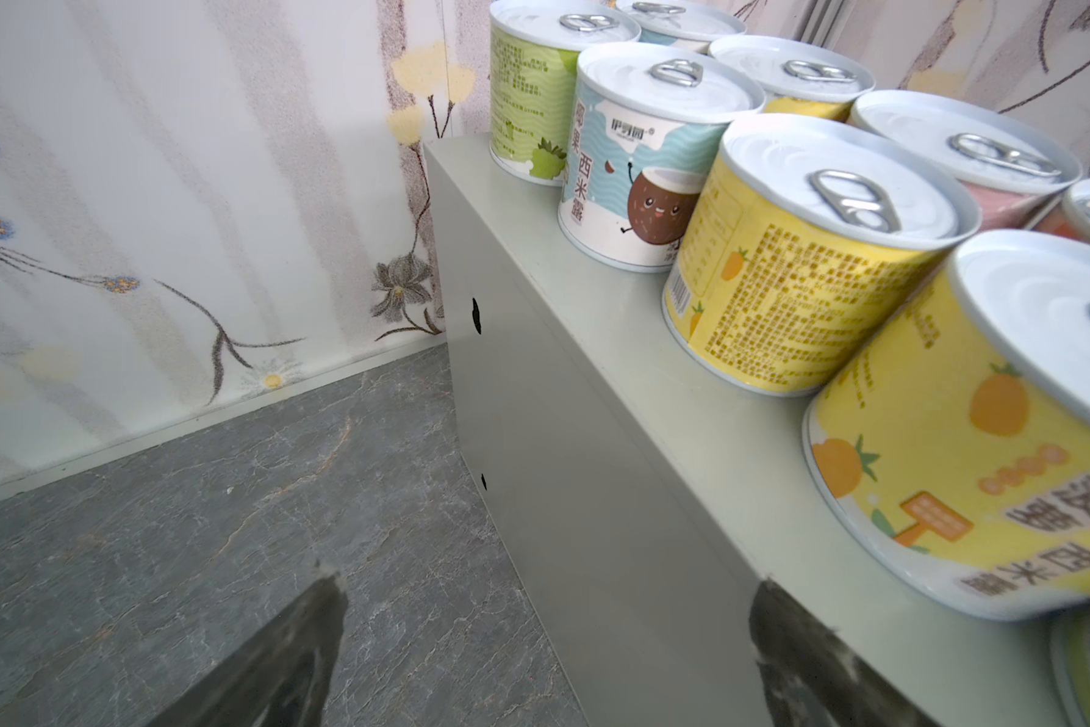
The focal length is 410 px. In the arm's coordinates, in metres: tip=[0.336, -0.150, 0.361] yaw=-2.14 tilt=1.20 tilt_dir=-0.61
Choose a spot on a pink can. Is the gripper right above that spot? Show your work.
Pink can: pixel (1014, 166)
Going straight down, the gripper lands at: (504, 716)
Gap right in the image ≈ 0.162 m
Gap up in the image ≈ 0.116 m
Image right, in the arm's axes = (cos(yaw), sin(yaw)) = (cos(-2.14), sin(-2.14)) = (-0.539, -0.842)
Image up, in the arm's axes = (-sin(yaw), cos(yaw)) = (0.842, -0.539)
Move = gap right × image right + gap up × image up = 0.162 × (-0.539, -0.842) + 0.116 × (0.842, -0.539) = (0.010, -0.199) m
Goal = tip + move = (0.336, -0.150) + (0.010, -0.199) = (0.346, -0.349) m
Distance to move = √(0.010² + (-0.199)²) = 0.199 m
Lined up (within 0.02 m)? 0.199 ≥ 0.02, so no
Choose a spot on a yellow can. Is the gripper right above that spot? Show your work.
Yellow can: pixel (960, 431)
Going straight down, the gripper lands at: (504, 716)
Gap right in the image ≈ 0.090 m
Gap up in the image ≈ 0.023 m
Image right, in the arm's axes = (cos(yaw), sin(yaw)) = (cos(-2.14), sin(-2.14)) = (-0.539, -0.842)
Image up, in the arm's axes = (-sin(yaw), cos(yaw)) = (0.842, -0.539)
Move = gap right × image right + gap up × image up = 0.090 × (-0.539, -0.842) + 0.023 × (0.842, -0.539) = (-0.029, -0.088) m
Goal = tip + move = (0.336, -0.150) + (-0.029, -0.088) = (0.307, -0.238) m
Distance to move = √((-0.029)² + (-0.088)²) = 0.093 m
Lined up (within 0.02 m)? 0.093 ≥ 0.02, so no
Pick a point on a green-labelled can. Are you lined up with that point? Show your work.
Green-labelled can: pixel (541, 32)
Going straight down, the gripper lands at: (504, 716)
Gap right in the image ≈ -0.004 m
Gap up in the image ≈ 0.199 m
Image right, in the arm's axes = (cos(yaw), sin(yaw)) = (cos(-2.14), sin(-2.14)) = (-0.539, -0.842)
Image up, in the arm's axes = (-sin(yaw), cos(yaw)) = (0.842, -0.539)
Move = gap right × image right + gap up × image up = -0.004 × (-0.539, -0.842) + 0.199 × (0.842, -0.539) = (0.170, -0.104) m
Goal = tip + move = (0.336, -0.150) + (0.170, -0.104) = (0.506, -0.254) m
Distance to move = √(0.170² + (-0.104)²) = 0.199 m
Lined up (within 0.02 m)? 0.199 ≥ 0.02, so no
